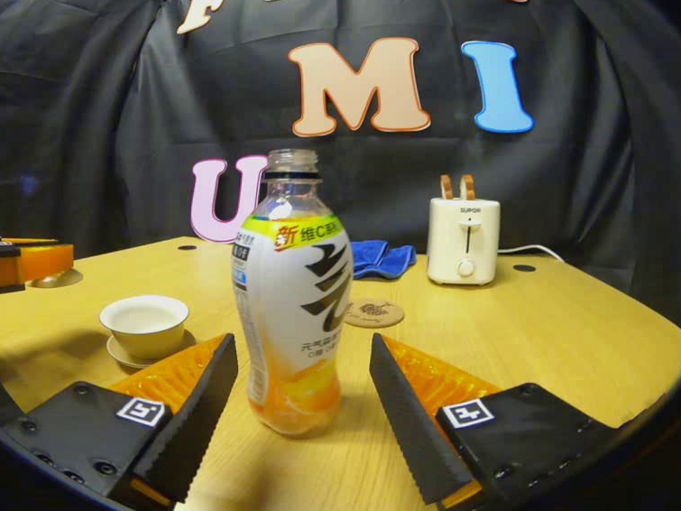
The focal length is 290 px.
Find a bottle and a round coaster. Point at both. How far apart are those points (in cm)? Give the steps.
Bottle: pixel (291, 246), depth ≈ 12.3 cm
Round coaster: pixel (371, 313), depth ≈ 36.5 cm
Gap across the image ≈ 16.2 cm
Depth gap = 36.5 − 12.3 = 24.2 cm
Straight-line distance = √(gap across the image² + depth gap²) = √(16.2² + 24.2²) = 29.1 cm
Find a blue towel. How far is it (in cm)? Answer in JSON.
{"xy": [371, 255], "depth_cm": 64.1}
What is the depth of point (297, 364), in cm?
13.1
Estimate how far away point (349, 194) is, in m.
0.766
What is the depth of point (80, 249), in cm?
83.7
